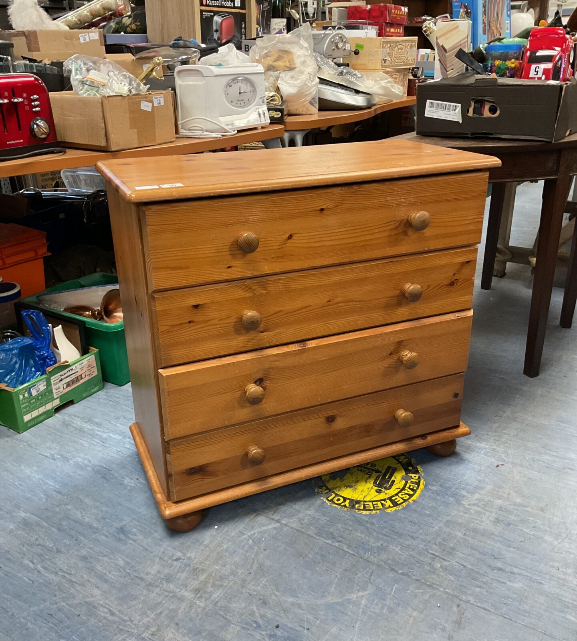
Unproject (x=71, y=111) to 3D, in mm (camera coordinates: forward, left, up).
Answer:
(1647, 626, 603)

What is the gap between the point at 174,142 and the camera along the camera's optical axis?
1804 mm

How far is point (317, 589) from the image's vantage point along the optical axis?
3.52 ft

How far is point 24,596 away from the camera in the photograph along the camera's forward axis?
105cm

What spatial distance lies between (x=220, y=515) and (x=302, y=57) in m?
1.91

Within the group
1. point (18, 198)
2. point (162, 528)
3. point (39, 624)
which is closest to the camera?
point (39, 624)

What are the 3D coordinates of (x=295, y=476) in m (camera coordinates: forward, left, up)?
(1.25, -0.02, -0.34)

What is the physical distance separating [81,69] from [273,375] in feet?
4.07

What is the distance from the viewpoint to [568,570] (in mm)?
1104

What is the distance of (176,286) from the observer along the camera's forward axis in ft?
3.26

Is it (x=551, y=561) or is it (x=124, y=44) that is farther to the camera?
(x=124, y=44)

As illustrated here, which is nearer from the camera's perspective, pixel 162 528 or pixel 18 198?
pixel 162 528

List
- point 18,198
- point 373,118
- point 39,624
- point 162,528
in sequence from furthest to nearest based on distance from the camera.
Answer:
point 373,118
point 18,198
point 162,528
point 39,624

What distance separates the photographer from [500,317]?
217 cm

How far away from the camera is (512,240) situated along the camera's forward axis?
10.00 feet

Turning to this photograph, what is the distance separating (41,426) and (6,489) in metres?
0.27

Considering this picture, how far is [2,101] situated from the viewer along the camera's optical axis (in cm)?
147

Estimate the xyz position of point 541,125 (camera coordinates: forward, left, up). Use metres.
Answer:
(1.48, -0.65, 0.50)

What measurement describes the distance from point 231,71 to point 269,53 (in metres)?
0.56

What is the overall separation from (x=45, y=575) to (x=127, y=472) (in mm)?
322

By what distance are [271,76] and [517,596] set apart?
2.02 m

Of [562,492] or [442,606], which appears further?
[562,492]

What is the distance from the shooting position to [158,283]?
0.98 m
